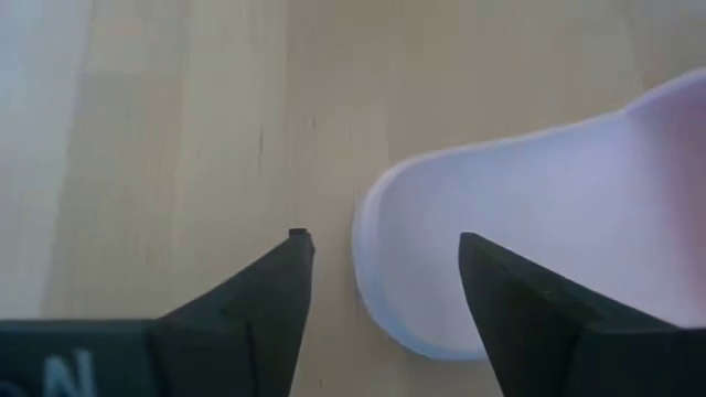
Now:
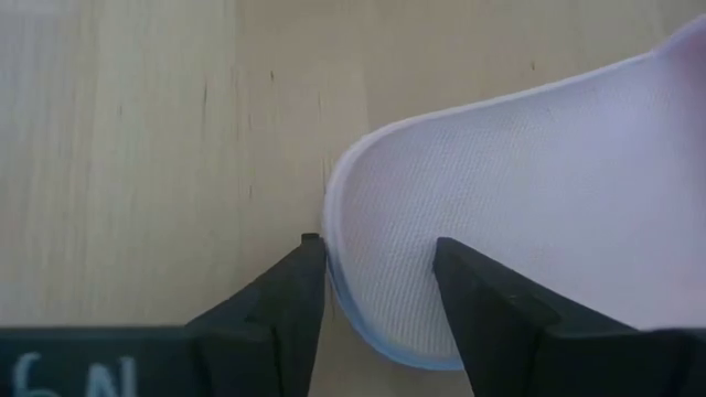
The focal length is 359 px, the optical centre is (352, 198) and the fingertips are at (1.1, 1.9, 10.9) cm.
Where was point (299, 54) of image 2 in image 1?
[334, 104]
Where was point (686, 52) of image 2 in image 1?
[646, 115]
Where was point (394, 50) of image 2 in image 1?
[410, 102]
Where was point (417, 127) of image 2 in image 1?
[435, 159]
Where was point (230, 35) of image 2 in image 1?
[281, 90]
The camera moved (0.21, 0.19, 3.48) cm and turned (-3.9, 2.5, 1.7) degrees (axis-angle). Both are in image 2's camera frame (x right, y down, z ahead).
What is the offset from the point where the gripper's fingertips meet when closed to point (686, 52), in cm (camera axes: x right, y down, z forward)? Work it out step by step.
Match in image 1: (646, 115)
Lens distortion: small
With the camera's turn undone = (646, 115) rotated by (3.9, -2.5, -1.7) degrees = (623, 84)
Parallax in x = 623 − 686 = -63 px
Pixels from centre = 623 − 352 = 271 px
Depth = (focal length × move right − pixels from centre × move ahead) / parallax = (359 × 0.21 − 271 × 3.48) / (-63) = (75.39 − 943.08) / (-63) = -867.69 / (-63) = 13.8 cm
Right of the camera ≈ 13.0 cm
Down from the camera ≈ -5.6 cm
From the fingertips = (right, down, depth) − fingertips = (13.0, -5.6, 13.8) − (1.1, 1.9, 10.9) = (11.9, -7.5, 2.9) cm
Between the fingers? no
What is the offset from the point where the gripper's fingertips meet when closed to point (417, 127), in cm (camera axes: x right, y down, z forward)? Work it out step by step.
Match in image 1: (435, 159)
Lens distortion: small
With the camera's turn undone = (435, 159) rotated by (3.9, -2.5, -1.7) degrees = (418, 132)
Parallax in y = 132 − 127 = 5 px, too small to triangulate
Depth by eye ≈ 12.5 cm
Right of the camera = (x − centre x) × depth / focal length = (417 − 352) × 12.5 / 359 = 2.3 cm
Down from the camera = (y − centre y) × depth / focal length = (127 − 198) × 12.5 / 359 = -2.5 cm
From the fingertips = (right, down, depth) − fingertips = (2.3, -2.5, 12.5) − (1.1, 1.9, 10.9) = (1.2, -4.4, 1.6) cm
Between the fingers? no
